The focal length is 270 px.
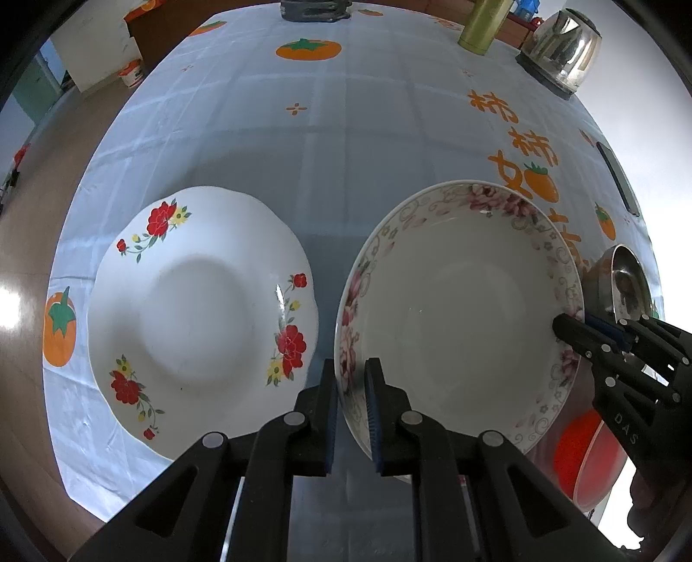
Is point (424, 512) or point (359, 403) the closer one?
point (424, 512)

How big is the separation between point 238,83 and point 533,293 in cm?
36.2

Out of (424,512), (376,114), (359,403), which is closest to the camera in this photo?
(424,512)

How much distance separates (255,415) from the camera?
13.8 cm

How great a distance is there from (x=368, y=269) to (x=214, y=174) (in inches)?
6.57

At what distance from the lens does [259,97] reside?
210mm

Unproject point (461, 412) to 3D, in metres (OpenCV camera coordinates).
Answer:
(0.071, 0.072, 0.146)

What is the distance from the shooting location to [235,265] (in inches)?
6.66

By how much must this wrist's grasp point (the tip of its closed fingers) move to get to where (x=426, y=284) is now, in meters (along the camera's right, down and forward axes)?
(0.043, -0.042, 0.012)

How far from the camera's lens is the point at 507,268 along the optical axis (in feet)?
0.487

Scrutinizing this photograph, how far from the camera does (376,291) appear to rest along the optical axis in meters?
0.130

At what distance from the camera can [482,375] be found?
0.488ft

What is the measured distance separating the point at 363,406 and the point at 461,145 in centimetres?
24.9

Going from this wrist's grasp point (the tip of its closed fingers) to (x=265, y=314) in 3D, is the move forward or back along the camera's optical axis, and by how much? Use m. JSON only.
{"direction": "forward", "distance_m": 0.029}

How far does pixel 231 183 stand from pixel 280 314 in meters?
0.121

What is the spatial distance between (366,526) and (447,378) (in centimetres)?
12.9

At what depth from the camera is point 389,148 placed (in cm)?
20.6

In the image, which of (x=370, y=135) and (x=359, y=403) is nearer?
(x=359, y=403)

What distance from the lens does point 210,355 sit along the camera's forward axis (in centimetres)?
15.8

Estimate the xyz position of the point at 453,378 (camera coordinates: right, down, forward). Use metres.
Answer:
(0.063, 0.049, 0.146)

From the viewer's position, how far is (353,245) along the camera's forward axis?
18.3cm

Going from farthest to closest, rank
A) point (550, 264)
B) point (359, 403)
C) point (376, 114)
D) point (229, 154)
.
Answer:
point (376, 114) > point (229, 154) > point (550, 264) > point (359, 403)

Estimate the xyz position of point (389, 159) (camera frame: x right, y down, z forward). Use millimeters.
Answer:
(35, -118, 203)

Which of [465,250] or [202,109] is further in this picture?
[202,109]

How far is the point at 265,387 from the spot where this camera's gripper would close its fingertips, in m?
0.052

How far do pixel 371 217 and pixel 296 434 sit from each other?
159 millimetres

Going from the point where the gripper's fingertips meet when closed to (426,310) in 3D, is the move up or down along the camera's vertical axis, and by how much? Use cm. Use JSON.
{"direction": "up", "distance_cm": 2.8}
